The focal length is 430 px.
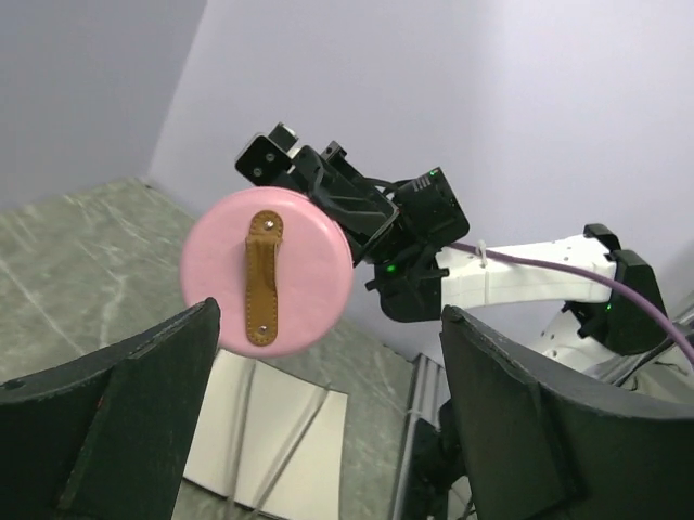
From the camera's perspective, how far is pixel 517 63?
26.43 inches

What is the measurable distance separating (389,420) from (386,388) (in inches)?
2.80

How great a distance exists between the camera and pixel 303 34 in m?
0.736

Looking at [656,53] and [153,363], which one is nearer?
[153,363]

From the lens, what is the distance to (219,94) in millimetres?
814

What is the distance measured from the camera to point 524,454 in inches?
3.12

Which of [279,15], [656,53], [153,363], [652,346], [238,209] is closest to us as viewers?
[153,363]

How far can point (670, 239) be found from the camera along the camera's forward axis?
0.713 m

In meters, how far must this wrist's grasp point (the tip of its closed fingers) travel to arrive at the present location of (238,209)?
0.124

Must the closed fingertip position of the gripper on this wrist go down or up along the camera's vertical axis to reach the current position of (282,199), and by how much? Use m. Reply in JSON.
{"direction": "up", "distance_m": 0.055}

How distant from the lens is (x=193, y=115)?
84.3 centimetres

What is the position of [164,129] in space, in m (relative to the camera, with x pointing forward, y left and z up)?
(0.870, 0.374, 0.275)

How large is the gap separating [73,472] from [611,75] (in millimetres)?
802

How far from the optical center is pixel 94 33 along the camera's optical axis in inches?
23.51

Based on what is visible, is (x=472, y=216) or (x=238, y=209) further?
(x=472, y=216)

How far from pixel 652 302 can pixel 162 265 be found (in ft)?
2.270

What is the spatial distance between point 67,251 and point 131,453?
656 millimetres

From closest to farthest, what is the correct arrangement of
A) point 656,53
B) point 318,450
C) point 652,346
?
point 652,346
point 318,450
point 656,53

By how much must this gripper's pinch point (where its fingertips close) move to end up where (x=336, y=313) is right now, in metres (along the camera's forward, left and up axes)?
(0.113, 0.000, -0.014)

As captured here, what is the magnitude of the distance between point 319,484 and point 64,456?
524 mm

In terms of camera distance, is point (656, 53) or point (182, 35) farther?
point (182, 35)

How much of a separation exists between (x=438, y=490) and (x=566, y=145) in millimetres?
583

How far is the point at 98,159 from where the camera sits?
0.751 metres

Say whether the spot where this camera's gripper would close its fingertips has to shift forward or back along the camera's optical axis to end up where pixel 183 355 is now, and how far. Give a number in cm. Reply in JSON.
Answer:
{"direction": "back", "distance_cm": 3.2}

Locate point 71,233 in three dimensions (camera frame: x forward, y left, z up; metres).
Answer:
(0.661, 0.431, 0.046)

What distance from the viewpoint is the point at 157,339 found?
10.5 cm

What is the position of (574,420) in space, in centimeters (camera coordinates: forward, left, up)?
(6.2, -3.4, -2.3)
